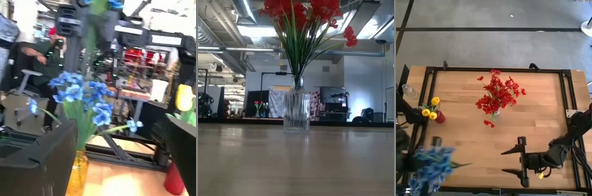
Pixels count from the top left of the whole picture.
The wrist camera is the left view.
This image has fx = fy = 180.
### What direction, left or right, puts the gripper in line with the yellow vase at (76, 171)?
left

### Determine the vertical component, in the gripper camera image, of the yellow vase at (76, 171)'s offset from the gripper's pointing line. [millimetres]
264 down

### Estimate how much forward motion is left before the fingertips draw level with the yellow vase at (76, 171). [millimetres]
242

